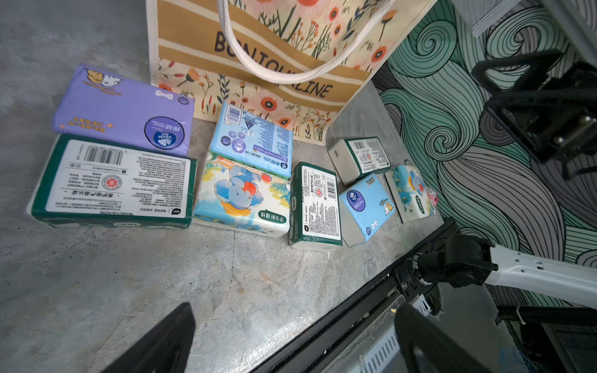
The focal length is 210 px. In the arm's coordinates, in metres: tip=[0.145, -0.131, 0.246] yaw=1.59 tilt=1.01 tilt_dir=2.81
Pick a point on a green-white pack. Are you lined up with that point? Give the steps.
Green-white pack: pixel (358, 158)
Going straight down, the gripper lands at: (209, 302)
Offset right in the image ≈ 0.264 m
Offset up in the image ≈ 0.269 m
Image right, in the arm's axes = (cos(yaw), sin(yaw)) = (cos(1.59), sin(1.59)) = (-0.019, 1.000)
Image up, in the arm's axes = (-sin(yaw), cos(yaw)) = (-1.000, -0.019)
Move = offset right × image right + offset up × image up = 0.264 × (-0.019, 1.000) + 0.269 × (-1.000, -0.019) = (-0.274, 0.259) m
Goal = tip + move = (0.145, -0.131) + (-0.274, 0.259) = (-0.129, 0.128) m
Distance to move = √((-0.274)² + 0.259²) = 0.377 m
Lined up (within 0.02 m)? 0.377 ≥ 0.02, so no
